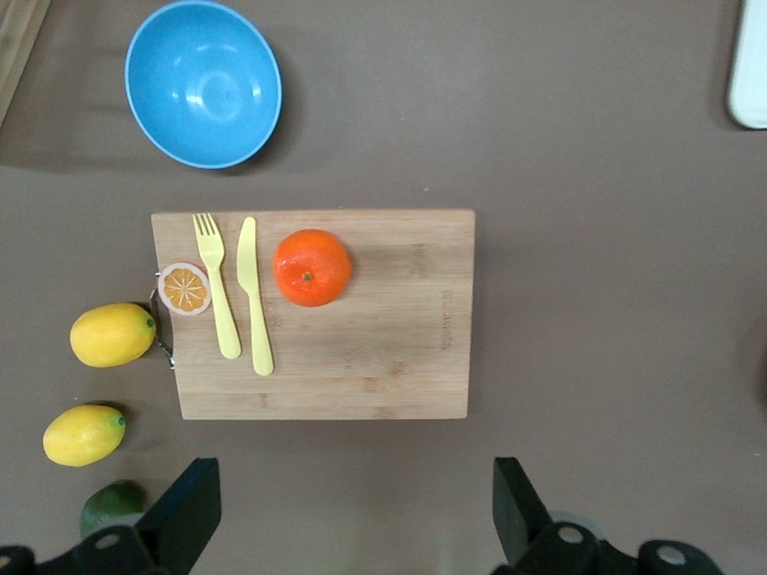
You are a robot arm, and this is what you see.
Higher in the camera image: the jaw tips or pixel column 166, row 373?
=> Pixel column 166, row 373.
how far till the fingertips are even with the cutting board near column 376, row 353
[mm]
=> Approx. 346 millimeters.
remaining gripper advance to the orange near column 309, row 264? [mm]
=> Approx. 274 millimeters.
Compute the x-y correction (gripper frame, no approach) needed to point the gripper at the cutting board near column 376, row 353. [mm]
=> Left: 2 millimeters, down: 36 millimeters.
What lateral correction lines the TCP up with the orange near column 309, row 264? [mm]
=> Left: 62 millimeters.
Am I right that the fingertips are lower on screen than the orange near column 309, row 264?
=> Yes.
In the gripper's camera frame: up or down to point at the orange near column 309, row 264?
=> Up.
